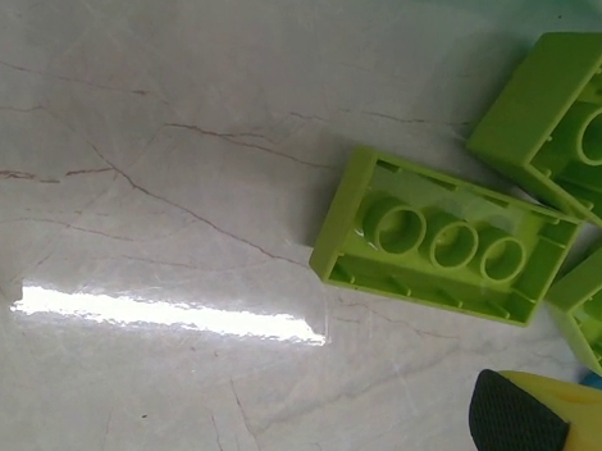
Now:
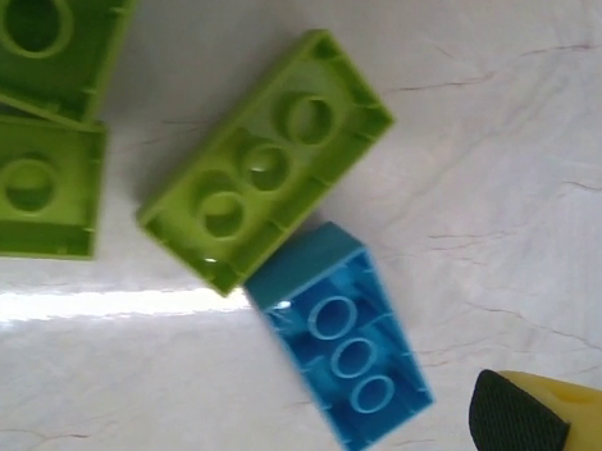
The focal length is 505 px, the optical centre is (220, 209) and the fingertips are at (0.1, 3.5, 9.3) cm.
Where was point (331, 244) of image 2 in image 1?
out of view
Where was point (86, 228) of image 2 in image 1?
[531, 300]
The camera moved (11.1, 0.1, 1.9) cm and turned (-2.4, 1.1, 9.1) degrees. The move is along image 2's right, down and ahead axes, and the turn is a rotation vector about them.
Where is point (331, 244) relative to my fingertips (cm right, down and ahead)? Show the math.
Match in image 1: out of view, so can't triangulate
Depth ~ 13.2 cm
Right of the camera = (x - centre x) * depth / focal length = (331 - 220) * 13.2 / 505 = 2.9 cm
Down from the camera = (y - centre y) * depth / focal length = (244 - 209) * 13.2 / 505 = 0.9 cm
Offset = (right, down, depth) - fingertips = (2.9, 0.9, 13.2) - (0.1, 3.5, 9.3) = (2.8, -2.6, 3.9) cm
Between the fingers? no
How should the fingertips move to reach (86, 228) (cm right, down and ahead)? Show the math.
Match in image 1: (531, 300)
Lens distortion: small
Without the rotation = (531, 300) rotated by (2.4, -1.1, -9.1) degrees = (525, 229)
Parallax in x = 525 - 86 = 439 px
Pixels from centre = 525 - 220 = 305 px
Depth = (focal length * move right - pixels from centre * move ahead) / parallax = (505 * 11.1 - 305 * 1.9) / 439 = (5605.5 - 579.5) / 439 = 5026 / 439 = 11.4 cm
Right of the camera = (x - centre x) * depth / focal length = (86 - 220) * 11.4 / 505 = -3.0 cm
Down from the camera = (y - centre y) * depth / focal length = (228 - 209) * 11.4 / 505 = 0.4 cm
Offset = (right, down, depth) - fingertips = (-3.0, 0.4, 11.4) - (0.1, 3.5, 9.3) = (-3.1, -3.1, 2.1) cm
Between the fingers? no
